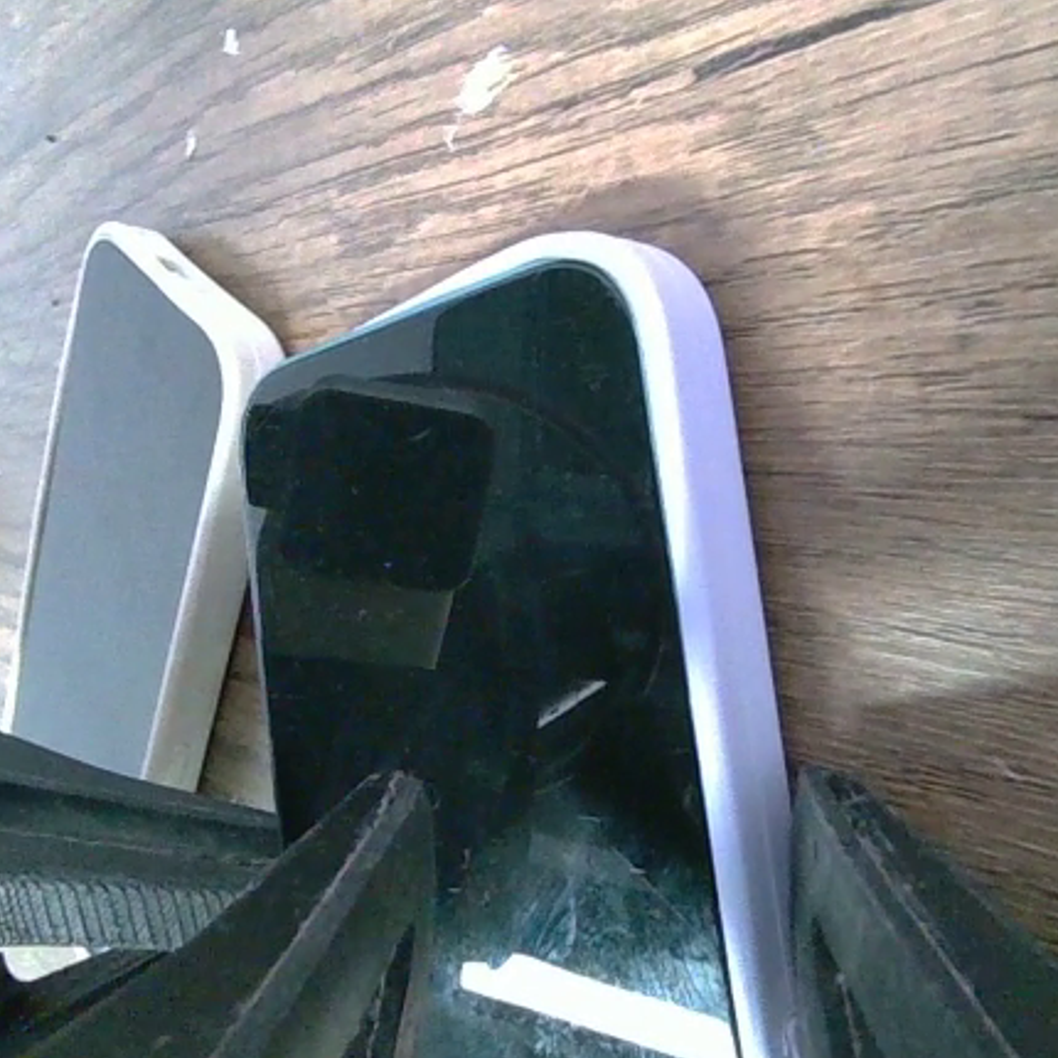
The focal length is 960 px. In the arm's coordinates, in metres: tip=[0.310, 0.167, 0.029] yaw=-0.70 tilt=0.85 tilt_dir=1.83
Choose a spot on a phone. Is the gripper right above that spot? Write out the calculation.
Phone: pixel (505, 576)
Going straight down, the gripper lands at: (626, 825)
Offset right in the image ≈ -0.016 m
Offset up in the image ≈ 0.024 m
Image right, in the arm's axes = (cos(yaw), sin(yaw)) = (cos(-0.70), sin(-0.70)) = (0.765, -0.644)
Image up, in the arm's axes = (-sin(yaw), cos(yaw)) = (0.644, 0.765)
Move = offset right × image right + offset up × image up = -0.016 × (0.765, -0.644) + 0.024 × (0.644, 0.765) = (0.003, 0.029) m
Goal = tip + move = (0.310, 0.167) + (0.003, 0.029) = (0.313, 0.196) m
Length of the move = √(0.003² + 0.029²) = 0.029 m
Lined up (within 0.02 m)? 0.029 ≥ 0.02, so no
